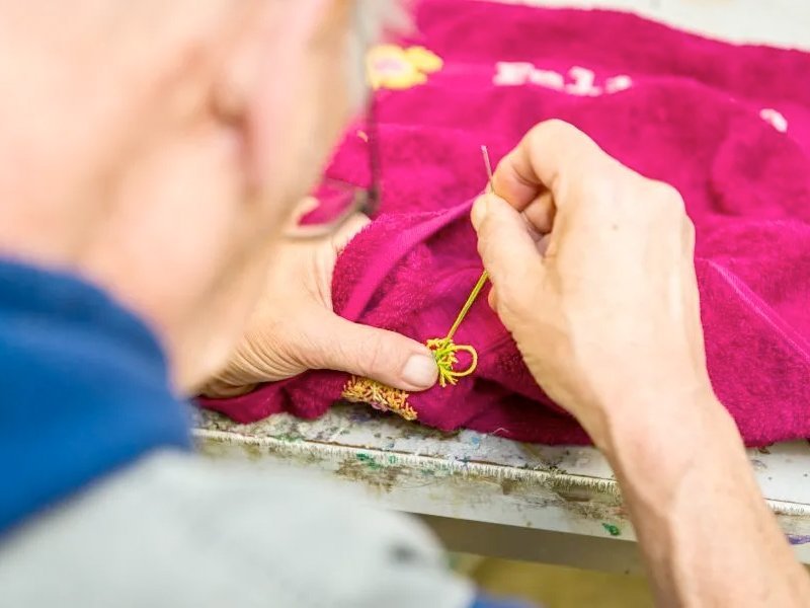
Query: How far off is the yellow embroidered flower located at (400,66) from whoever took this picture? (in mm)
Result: approximately 808 mm
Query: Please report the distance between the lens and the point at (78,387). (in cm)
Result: approximately 34.4 cm
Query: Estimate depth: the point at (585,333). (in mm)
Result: approximately 526 mm
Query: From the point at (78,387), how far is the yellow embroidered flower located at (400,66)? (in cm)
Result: approximately 50.6 cm
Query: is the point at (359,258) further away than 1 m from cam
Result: no
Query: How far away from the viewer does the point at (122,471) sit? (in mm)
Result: approximately 348 mm
